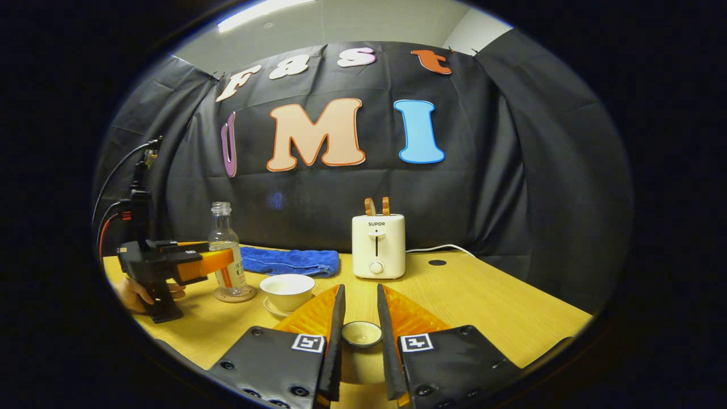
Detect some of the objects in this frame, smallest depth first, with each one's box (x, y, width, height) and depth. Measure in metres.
1. clear glass bottle: [208, 202, 48, 100]; 0.244 m
2. white bowl: [260, 274, 55, 37]; 0.254 m
3. white toaster: [352, 214, 54, 65]; 0.398 m
4. blue towel: [240, 247, 100, 30]; 0.449 m
5. purple letter U: [221, 111, 16, 67]; 0.590 m
6. blue letter I: [394, 100, 51, 64]; 0.594 m
7. orange letter M: [266, 98, 99, 74]; 0.608 m

